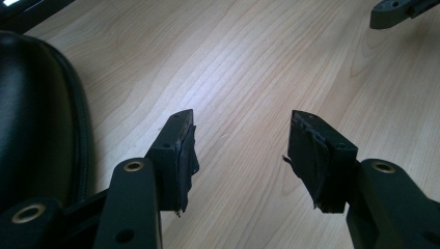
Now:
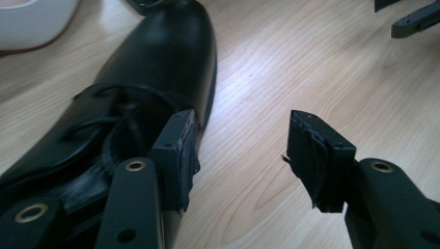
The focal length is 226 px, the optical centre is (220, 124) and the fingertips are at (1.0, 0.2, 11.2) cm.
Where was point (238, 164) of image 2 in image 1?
out of view
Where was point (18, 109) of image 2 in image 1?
out of view
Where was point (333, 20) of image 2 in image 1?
[277, 18]
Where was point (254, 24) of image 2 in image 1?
[162, 43]
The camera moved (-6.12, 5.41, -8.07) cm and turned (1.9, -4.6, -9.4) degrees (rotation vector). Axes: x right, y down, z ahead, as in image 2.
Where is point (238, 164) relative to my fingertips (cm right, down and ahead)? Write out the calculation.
In image 1: out of view, so can't triangulate
Depth ≈ 20.3 cm
Right of the camera = (x − centre x) × depth / focal length = (238 − 220) × 20.3 / 226 = 1.6 cm
Down from the camera = (y − centre y) × depth / focal length = (164 − 124) × 20.3 / 226 = 3.6 cm
From the fingertips = (right, down, depth) − fingertips = (1.6, 3.6, 20.3) − (1.0, 0.2, 11.2) = (0.6, 3.4, 9.1) cm
Would the fingertips close on that exact spot? no
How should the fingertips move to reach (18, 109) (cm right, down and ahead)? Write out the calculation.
In image 1: out of view, so can't triangulate
Depth ≈ 18.7 cm
Right of the camera ≈ -16.9 cm
Down from the camera ≈ -1.3 cm
From the fingertips = (right, down, depth) − fingertips = (-16.9, -1.3, 18.7) − (1.0, 0.2, 11.2) = (-17.9, -1.5, 7.5) cm
Would the fingertips close on that exact spot? no
